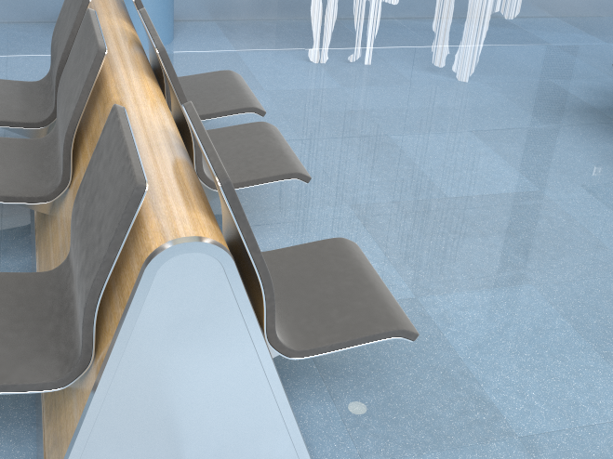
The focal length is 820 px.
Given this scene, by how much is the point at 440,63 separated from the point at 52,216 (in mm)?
3165

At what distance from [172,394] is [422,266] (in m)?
1.54

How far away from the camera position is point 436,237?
3512 mm

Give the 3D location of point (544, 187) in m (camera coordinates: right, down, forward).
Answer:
(1.16, -0.21, 4.03)

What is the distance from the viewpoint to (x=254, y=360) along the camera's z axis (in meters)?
2.01

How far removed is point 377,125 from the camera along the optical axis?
179 inches

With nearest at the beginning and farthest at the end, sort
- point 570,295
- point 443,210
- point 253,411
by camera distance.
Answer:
point 253,411 → point 570,295 → point 443,210

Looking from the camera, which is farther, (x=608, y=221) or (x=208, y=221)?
(x=608, y=221)

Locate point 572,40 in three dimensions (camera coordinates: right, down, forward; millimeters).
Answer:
(2066, -1471, 6407)

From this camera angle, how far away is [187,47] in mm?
5518

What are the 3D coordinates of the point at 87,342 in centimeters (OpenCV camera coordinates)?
(-51, 27, 194)

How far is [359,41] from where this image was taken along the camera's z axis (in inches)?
213

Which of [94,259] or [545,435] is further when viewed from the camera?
[545,435]

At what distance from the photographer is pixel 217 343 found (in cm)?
195

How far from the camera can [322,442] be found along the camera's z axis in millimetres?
2405

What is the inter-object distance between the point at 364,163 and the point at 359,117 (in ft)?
2.04

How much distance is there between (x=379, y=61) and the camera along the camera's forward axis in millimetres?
5570

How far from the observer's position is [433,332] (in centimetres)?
292

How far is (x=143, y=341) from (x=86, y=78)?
1.09m

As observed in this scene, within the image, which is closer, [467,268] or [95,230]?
[95,230]

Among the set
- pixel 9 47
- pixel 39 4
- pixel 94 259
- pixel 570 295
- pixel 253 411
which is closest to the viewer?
pixel 94 259

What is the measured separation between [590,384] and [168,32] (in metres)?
3.81

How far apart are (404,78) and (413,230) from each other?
202cm
